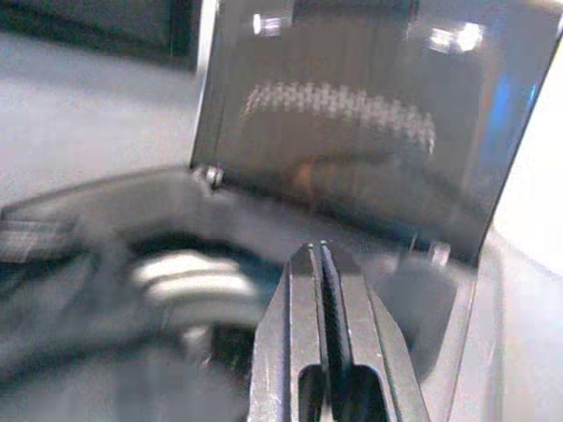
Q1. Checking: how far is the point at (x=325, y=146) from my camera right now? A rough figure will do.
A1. 45 cm

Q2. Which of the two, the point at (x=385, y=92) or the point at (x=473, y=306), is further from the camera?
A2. the point at (x=385, y=92)

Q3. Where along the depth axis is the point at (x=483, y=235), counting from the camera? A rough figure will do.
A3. 37 cm

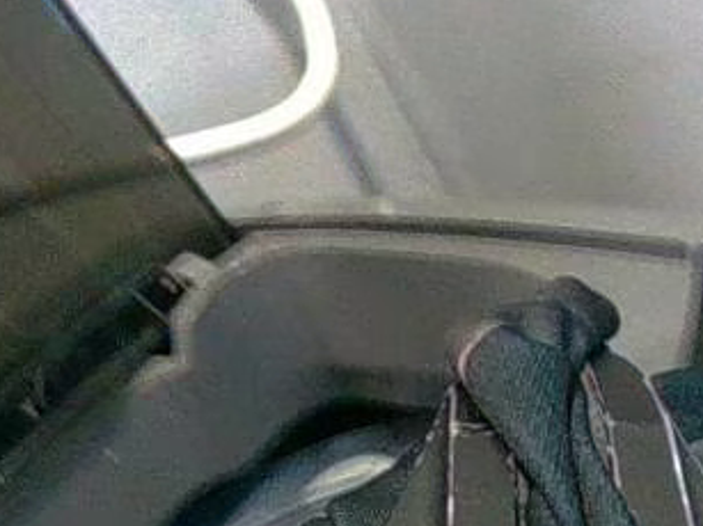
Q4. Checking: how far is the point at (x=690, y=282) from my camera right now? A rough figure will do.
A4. 30 cm

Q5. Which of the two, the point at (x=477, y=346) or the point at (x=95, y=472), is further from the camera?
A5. the point at (x=95, y=472)

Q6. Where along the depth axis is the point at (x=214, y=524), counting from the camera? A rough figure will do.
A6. 48 cm

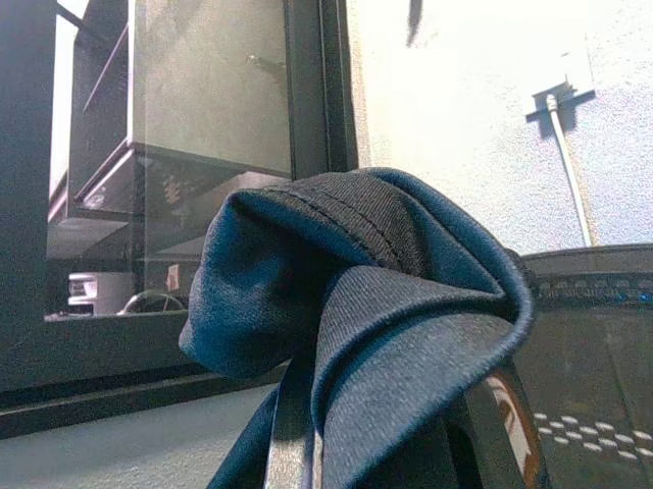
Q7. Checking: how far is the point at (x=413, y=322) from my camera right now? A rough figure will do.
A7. 6 cm

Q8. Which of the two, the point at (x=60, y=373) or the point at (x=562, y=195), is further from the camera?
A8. the point at (x=562, y=195)

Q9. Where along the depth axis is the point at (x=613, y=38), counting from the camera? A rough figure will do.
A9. 48 cm

